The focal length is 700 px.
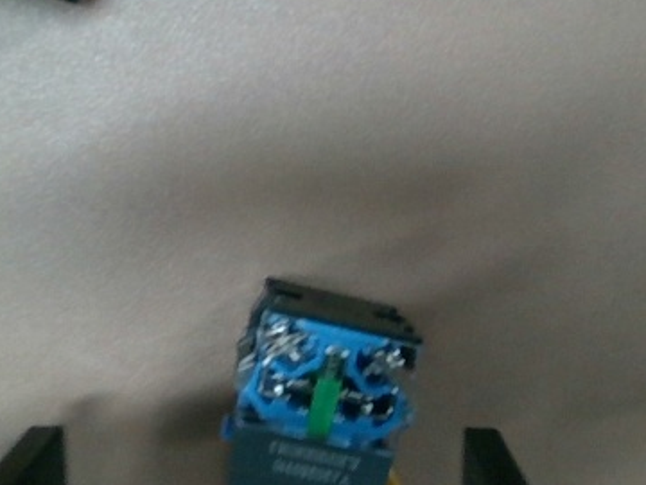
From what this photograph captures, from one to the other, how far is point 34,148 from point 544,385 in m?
0.133

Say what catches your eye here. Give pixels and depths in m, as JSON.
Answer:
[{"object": "red button", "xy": [313, 446], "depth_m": 0.143}]

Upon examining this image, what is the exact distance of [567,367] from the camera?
0.575 feet

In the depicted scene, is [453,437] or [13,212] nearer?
[13,212]

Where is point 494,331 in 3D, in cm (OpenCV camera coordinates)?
(4.1, 2.1, 17.2)

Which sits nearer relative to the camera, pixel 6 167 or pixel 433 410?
pixel 6 167

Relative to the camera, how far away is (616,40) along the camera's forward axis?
16.1 centimetres

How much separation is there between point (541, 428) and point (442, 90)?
3.43 inches

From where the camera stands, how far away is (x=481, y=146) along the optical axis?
0.162 metres

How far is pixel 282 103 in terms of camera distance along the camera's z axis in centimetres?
15.6

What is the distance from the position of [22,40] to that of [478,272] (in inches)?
4.59

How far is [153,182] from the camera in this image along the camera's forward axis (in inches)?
6.14

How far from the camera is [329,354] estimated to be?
5.61 inches

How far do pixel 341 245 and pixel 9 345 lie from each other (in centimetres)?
8.0

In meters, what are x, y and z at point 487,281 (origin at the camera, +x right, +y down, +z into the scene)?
(0.039, 0.009, 0.169)

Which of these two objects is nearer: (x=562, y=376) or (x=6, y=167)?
(x=6, y=167)

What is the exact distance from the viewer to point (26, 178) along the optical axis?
0.153m

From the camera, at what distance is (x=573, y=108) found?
163 millimetres
